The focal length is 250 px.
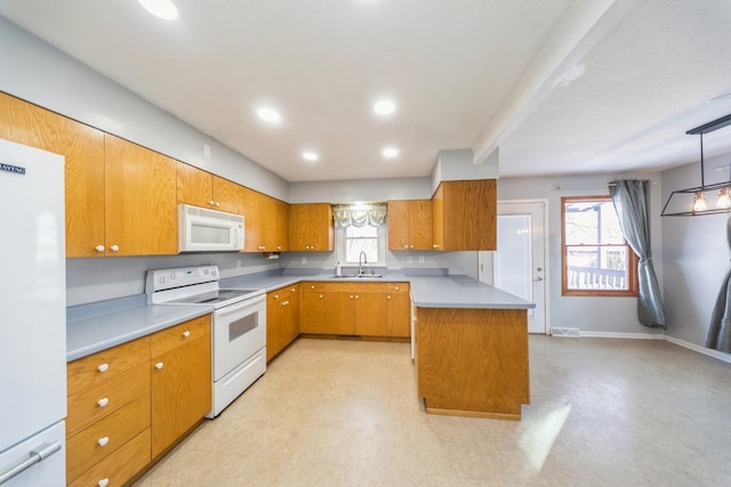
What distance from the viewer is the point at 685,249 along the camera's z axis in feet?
11.4

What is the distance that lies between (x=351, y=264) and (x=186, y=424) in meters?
2.95

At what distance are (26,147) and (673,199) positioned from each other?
6207mm

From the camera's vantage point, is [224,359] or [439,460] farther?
[224,359]

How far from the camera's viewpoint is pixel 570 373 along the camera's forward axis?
2801mm

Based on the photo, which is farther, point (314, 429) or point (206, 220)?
point (206, 220)

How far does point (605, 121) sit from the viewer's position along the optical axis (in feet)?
7.55

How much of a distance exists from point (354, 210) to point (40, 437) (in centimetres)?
371

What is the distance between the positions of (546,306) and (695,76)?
3.17m

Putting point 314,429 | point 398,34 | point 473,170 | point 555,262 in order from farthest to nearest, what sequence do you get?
point 555,262, point 473,170, point 314,429, point 398,34

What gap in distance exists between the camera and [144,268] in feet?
6.97

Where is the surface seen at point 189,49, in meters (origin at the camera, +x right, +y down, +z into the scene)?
(-0.97, -1.07, 1.40)

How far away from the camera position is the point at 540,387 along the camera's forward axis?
8.34ft

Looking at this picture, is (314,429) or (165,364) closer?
(165,364)

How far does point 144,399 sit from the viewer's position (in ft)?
4.95

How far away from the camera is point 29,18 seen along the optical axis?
3.97 ft

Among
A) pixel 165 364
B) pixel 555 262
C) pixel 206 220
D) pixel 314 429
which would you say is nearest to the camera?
pixel 165 364

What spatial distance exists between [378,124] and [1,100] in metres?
2.16

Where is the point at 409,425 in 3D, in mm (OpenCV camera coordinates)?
(342, 1423, 1979)

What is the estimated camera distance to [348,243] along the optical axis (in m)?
4.45

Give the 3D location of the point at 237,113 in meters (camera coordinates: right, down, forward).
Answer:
(-1.05, -1.07, 2.08)

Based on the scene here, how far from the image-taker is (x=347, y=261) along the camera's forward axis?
4438mm

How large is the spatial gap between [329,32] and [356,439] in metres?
2.56
